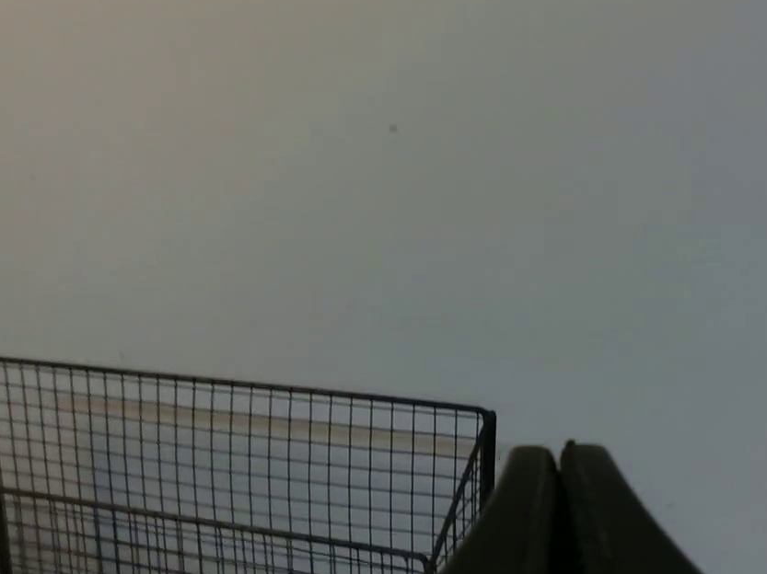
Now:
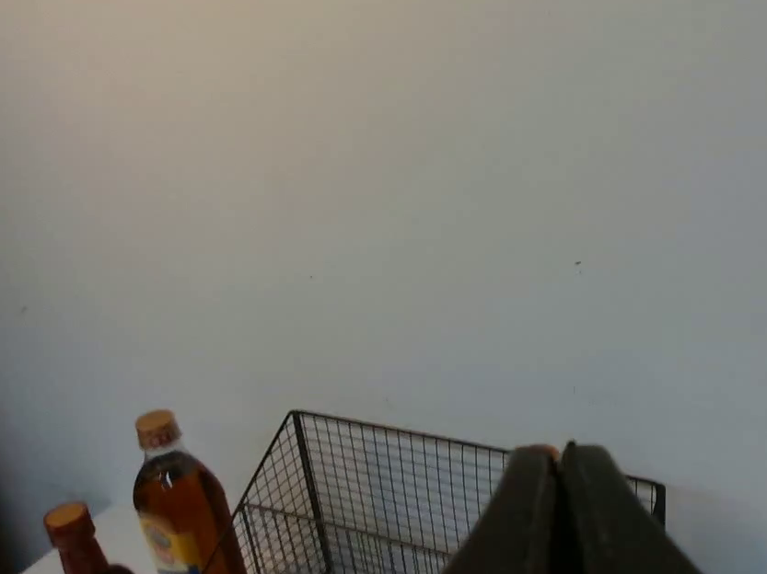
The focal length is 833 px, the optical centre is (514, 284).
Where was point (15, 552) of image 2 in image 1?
out of view
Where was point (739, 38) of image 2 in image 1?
out of view
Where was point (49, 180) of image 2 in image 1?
out of view
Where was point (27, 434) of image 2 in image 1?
out of view
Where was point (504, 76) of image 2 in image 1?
out of view
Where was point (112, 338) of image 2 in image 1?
out of view
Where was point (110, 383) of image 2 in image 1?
out of view
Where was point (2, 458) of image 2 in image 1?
out of view
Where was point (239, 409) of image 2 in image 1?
out of view
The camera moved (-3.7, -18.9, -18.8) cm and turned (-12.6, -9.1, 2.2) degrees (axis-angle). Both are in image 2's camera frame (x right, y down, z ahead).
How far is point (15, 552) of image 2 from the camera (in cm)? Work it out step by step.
In image 1: out of view, so can't triangulate
Depth by eye ≈ 114.6 cm
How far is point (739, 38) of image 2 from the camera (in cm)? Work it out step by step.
In image 1: out of view, so can't triangulate
Depth by eye ≈ 49.0 cm
